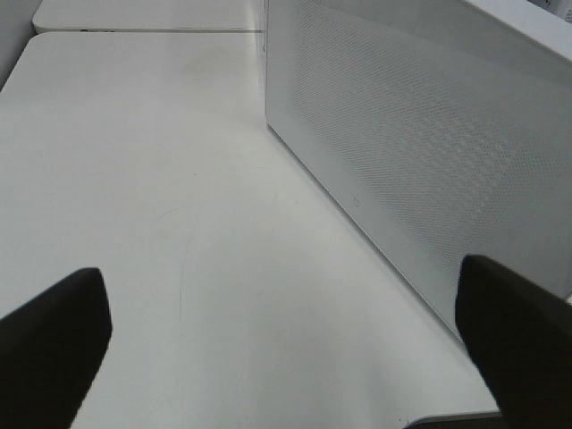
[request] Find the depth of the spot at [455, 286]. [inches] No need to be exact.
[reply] 14
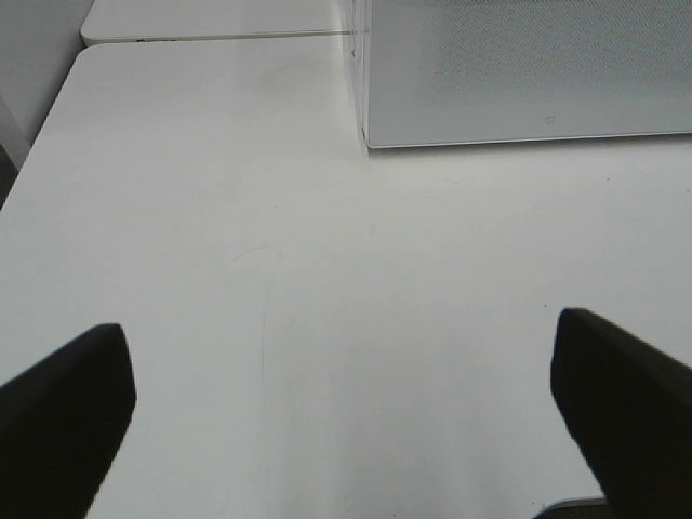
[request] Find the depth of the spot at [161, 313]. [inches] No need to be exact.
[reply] 17
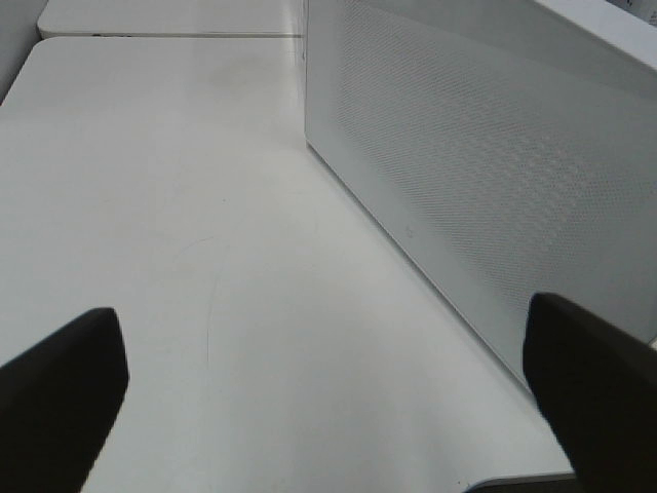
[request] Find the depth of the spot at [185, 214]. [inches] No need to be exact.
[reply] 19
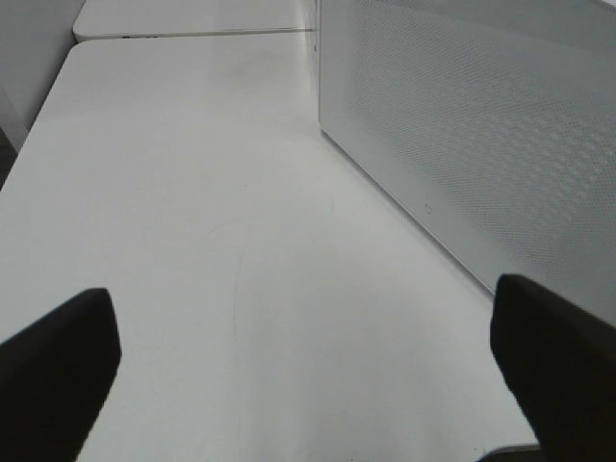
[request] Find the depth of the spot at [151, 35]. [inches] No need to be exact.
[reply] 28
